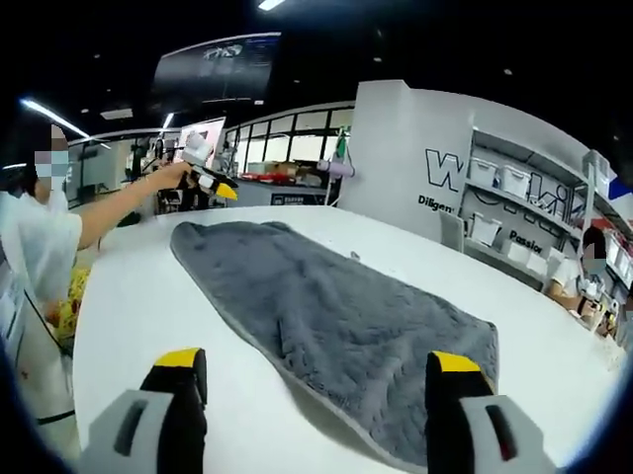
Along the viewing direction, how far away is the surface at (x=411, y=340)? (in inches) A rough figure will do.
9 inches
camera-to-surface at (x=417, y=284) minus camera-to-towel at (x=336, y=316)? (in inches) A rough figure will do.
6 inches
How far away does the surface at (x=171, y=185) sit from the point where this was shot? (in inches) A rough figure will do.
15 inches
